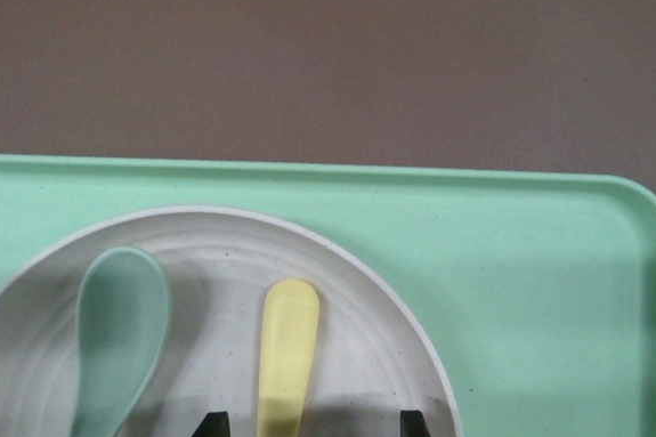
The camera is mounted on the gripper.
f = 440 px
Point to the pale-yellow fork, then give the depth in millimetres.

288,358, 179 millimeters

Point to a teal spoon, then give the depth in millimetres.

115,336, 167 millimeters

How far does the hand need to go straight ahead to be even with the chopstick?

This image doesn't seem to have a chopstick in it.

